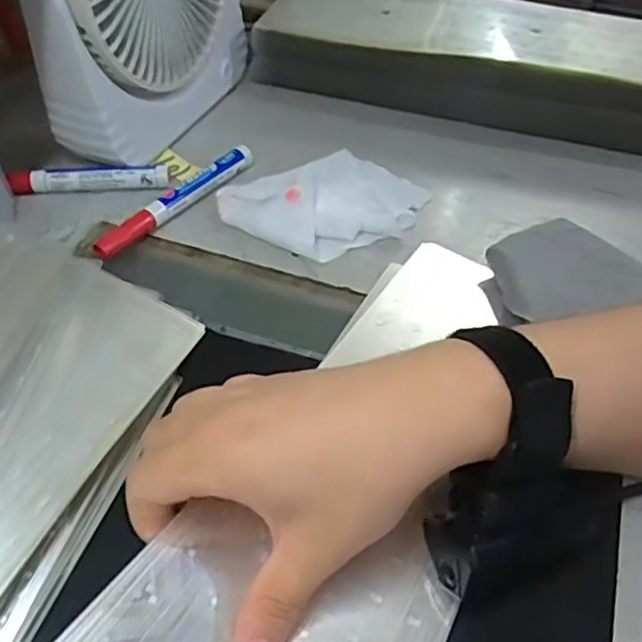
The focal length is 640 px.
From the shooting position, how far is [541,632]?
0.259m

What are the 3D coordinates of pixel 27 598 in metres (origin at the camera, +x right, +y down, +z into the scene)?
(-0.120, 0.114, 0.264)

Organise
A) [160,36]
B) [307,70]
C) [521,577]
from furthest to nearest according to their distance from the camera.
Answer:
1. [307,70]
2. [160,36]
3. [521,577]

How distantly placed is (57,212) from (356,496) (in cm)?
34.2

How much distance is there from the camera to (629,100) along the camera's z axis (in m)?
0.474

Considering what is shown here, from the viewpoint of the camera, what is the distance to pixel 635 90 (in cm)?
46.6

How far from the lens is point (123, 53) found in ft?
1.436

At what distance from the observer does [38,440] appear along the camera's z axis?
28.7 cm

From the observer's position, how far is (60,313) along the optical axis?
32.9cm

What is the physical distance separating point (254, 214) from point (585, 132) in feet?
0.899

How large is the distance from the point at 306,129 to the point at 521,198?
0.640 ft

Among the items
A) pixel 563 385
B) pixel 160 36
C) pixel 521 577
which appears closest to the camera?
pixel 563 385

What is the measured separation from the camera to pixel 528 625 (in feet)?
0.853

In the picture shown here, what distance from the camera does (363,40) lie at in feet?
1.717

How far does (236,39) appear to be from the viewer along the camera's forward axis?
1.822 ft

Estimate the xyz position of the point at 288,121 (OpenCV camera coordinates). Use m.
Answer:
(-0.028, -0.173, 0.557)

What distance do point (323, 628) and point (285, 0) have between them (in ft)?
1.692

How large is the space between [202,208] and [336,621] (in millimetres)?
301

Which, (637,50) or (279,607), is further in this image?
(637,50)

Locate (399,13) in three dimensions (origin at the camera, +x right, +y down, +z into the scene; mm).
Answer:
(68, -265, 553)

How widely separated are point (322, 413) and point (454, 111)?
380 millimetres

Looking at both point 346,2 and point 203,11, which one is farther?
point 346,2

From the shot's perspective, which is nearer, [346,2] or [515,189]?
[515,189]
